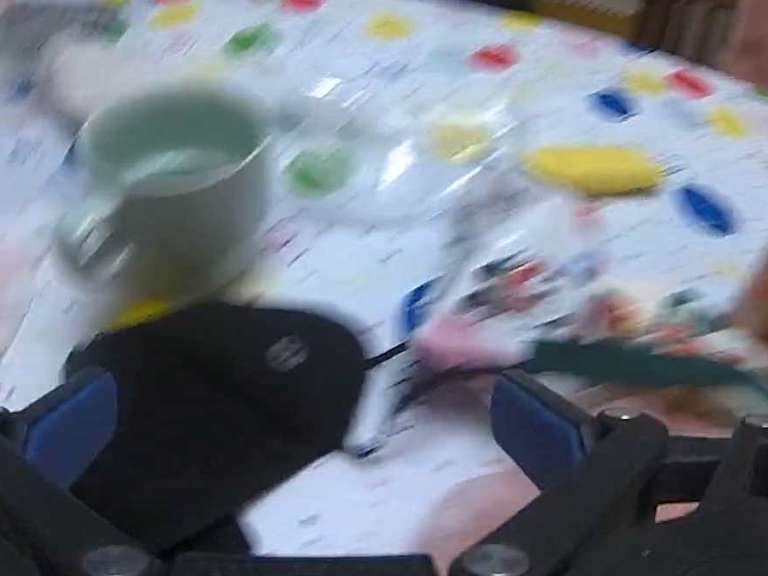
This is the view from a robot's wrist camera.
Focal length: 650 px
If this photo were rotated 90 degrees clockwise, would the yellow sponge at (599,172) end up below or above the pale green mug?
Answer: below
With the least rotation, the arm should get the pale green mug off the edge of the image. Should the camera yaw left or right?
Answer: right
